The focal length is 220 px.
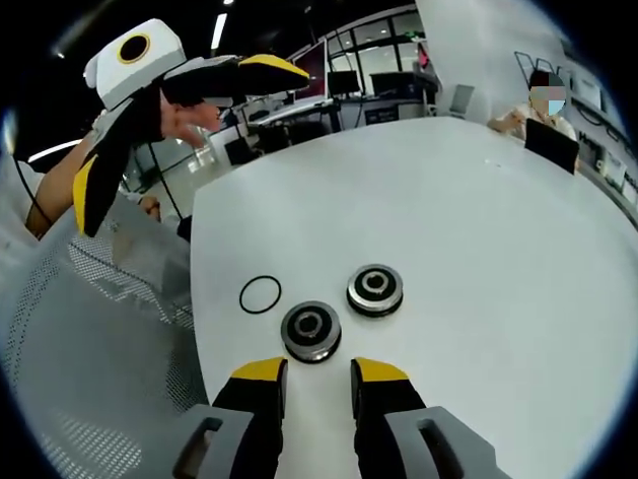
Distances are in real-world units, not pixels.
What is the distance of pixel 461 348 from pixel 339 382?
0.091m

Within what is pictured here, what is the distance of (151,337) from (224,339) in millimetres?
81

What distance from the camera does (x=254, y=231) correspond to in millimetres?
276

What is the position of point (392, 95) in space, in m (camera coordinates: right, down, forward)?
(0.779, -1.568, 1.849)

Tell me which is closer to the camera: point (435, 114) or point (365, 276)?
point (365, 276)

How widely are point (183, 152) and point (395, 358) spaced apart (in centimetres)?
505.1

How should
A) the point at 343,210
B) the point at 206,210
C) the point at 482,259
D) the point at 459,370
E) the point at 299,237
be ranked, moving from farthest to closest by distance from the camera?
the point at 206,210, the point at 343,210, the point at 299,237, the point at 482,259, the point at 459,370

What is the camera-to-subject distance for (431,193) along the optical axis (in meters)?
0.273

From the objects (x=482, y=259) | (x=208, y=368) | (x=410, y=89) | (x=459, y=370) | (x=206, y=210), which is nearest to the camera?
(x=459, y=370)

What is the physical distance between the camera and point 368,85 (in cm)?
287.7

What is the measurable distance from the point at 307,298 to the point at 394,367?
0.359 ft

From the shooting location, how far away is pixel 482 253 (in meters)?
0.175

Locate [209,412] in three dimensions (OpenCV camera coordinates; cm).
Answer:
(-3.7, 5.8, 4.8)

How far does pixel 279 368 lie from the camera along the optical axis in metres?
0.087

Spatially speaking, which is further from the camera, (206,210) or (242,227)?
(206,210)

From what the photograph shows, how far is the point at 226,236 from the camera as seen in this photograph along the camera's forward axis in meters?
0.282

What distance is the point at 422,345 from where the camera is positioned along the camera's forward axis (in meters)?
0.126

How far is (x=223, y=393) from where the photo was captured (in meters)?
0.063

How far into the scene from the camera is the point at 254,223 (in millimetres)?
294

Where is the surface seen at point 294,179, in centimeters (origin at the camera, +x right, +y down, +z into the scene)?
(-4.5, -11.3, 39.1)

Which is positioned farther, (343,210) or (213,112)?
(343,210)

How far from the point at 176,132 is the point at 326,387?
0.841 ft

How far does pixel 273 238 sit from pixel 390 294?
0.158 metres
